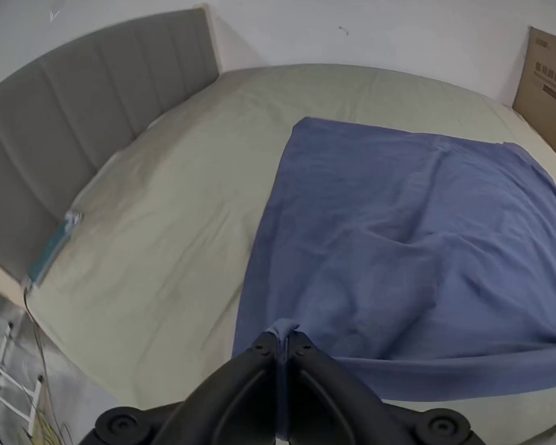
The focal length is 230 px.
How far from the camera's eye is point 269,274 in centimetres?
21.1

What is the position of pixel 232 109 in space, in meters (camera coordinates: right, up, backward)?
(-0.115, 0.284, -0.523)

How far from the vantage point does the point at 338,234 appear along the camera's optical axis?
0.733ft

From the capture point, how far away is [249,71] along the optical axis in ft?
2.801

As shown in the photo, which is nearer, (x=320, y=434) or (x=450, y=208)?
(x=320, y=434)

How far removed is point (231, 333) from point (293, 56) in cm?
108.6

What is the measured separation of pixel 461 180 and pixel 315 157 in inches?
9.01

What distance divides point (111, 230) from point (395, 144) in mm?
465

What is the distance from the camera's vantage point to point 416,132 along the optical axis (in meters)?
0.381

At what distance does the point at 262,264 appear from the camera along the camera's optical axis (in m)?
0.222

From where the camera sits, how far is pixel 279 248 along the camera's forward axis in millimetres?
228

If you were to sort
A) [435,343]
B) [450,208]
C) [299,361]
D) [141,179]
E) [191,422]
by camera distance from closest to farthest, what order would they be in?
1. [191,422]
2. [299,361]
3. [435,343]
4. [450,208]
5. [141,179]

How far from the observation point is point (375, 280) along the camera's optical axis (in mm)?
180

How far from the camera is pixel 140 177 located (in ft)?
1.221

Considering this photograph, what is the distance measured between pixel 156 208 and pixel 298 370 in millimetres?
307

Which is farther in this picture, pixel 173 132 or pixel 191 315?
pixel 173 132

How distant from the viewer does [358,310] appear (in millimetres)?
164

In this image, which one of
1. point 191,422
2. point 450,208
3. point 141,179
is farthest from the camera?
point 141,179

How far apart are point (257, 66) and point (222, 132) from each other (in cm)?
73.0

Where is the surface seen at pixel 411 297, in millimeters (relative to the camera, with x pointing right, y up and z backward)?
(109, -60, -157)

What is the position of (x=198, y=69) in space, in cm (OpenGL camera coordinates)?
(-31.8, 61.4, -74.4)

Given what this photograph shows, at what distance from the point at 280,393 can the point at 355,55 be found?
3.672 ft

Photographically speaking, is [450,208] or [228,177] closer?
[450,208]
